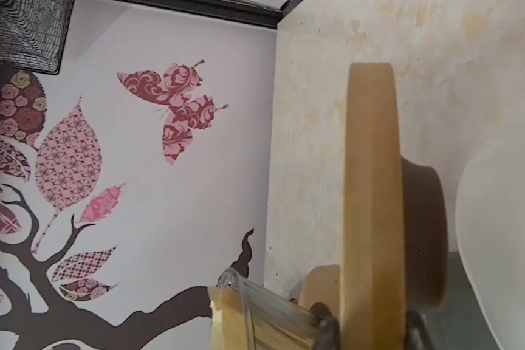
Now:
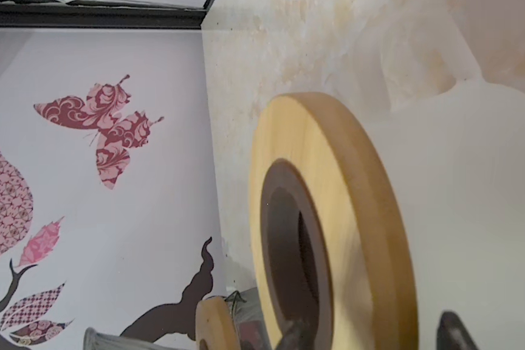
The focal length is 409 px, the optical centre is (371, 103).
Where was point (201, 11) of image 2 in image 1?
[278, 11]
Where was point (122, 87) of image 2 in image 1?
[196, 70]
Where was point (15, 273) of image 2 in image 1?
[75, 228]
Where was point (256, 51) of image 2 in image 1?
[350, 53]
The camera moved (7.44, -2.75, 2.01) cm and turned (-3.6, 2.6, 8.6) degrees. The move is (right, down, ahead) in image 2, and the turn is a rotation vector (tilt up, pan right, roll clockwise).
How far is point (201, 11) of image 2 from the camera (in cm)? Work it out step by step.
Same point in image 1: (278, 11)
Lens distortion: small, but non-square pixels can throw off triangulation
Depth by eye ≈ 80.8 cm
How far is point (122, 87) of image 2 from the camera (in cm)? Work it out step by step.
Same point in image 1: (196, 70)
Lens distortion: small
Corrected for the turn = (196, 70) rotated by (3.6, -2.6, -8.6) degrees = (168, 72)
Disparity in x = 168 - 122 = 46 px
Pixels from centre = 168 - 371 = -203 px
Depth = (focal length × move right - pixels from centre × move ahead) / disparity = (409 × 7.44 - (-203) × 2.01) / 46 = (3042.96 - (-408.03)) / 46 = 3450.99 / 46 = 75.0 cm
